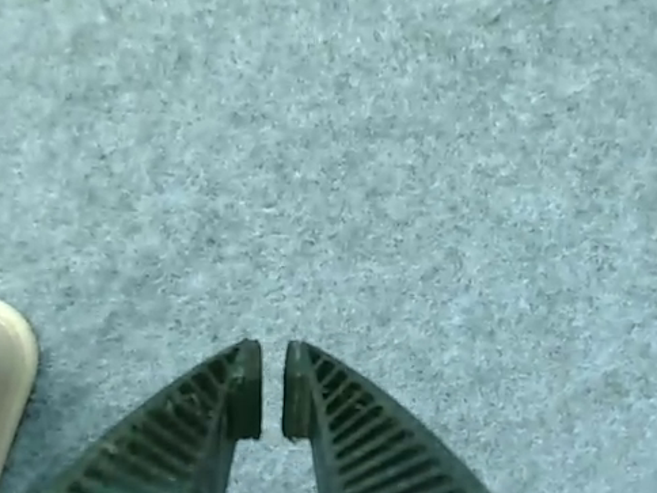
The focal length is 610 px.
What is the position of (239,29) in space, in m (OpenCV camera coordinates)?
(-0.027, -0.065, 0.184)

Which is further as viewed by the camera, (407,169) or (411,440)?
(407,169)

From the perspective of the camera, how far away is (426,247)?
0.19 m

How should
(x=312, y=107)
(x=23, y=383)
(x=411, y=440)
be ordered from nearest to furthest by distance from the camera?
(x=411, y=440)
(x=23, y=383)
(x=312, y=107)

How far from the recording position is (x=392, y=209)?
18.7cm

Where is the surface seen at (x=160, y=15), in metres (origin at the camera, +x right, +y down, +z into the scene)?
(-0.049, -0.068, 0.180)

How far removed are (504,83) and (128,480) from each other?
164 millimetres

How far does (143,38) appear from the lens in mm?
178

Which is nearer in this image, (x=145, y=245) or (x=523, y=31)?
(x=145, y=245)

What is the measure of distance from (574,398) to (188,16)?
6.43 inches

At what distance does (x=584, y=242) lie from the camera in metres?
0.20

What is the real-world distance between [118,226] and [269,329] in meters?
0.05

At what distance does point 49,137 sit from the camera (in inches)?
6.68

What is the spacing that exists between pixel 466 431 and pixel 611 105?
0.12 metres

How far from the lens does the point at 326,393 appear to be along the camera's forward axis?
0.372 ft

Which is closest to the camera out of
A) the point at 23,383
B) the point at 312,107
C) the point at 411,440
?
the point at 411,440

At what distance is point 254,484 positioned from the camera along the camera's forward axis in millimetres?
169

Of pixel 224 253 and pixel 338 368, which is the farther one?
pixel 224 253

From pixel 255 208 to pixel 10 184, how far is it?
0.07 metres

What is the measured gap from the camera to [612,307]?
0.20 meters

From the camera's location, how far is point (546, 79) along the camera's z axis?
0.662 ft

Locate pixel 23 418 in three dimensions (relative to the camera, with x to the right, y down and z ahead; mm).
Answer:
(-81, 46, 160)

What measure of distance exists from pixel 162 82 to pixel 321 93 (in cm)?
4.7
